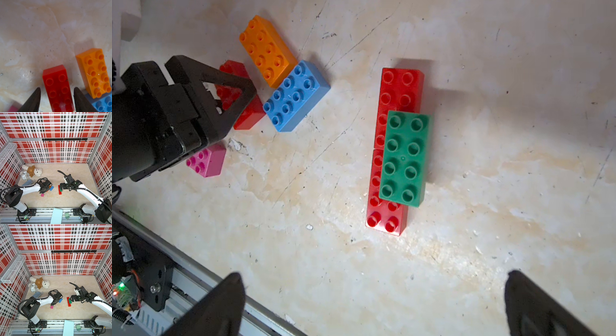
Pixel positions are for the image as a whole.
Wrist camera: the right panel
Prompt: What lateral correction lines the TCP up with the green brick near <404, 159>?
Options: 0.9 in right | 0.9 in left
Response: 0.9 in right

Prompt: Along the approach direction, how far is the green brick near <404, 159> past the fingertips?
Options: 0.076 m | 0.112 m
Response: 0.112 m

